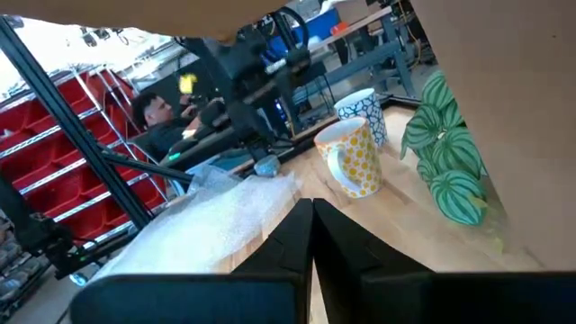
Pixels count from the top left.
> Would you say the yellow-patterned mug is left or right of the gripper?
Right
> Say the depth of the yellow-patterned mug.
40.5 centimeters
